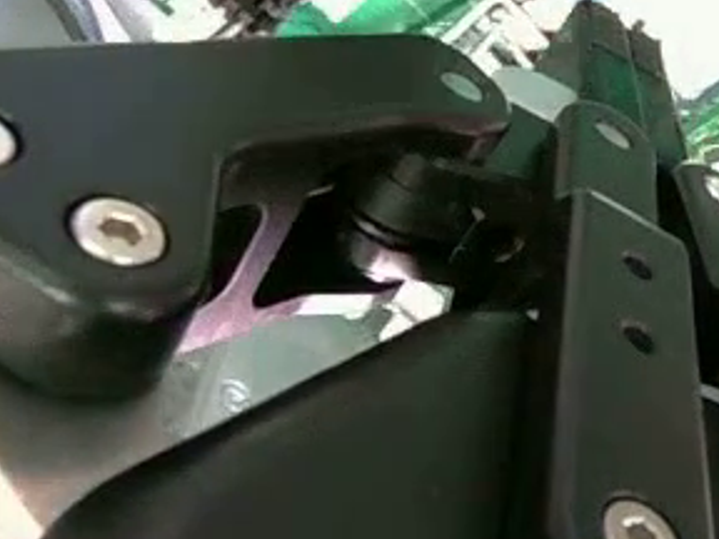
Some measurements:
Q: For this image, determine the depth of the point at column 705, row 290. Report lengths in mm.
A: 109 mm
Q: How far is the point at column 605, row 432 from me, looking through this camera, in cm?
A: 7.4 cm
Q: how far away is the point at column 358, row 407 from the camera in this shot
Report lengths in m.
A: 0.077 m
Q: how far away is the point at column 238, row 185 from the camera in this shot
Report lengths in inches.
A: 3.8 in
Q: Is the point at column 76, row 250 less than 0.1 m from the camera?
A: yes
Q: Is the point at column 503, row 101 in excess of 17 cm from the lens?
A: no
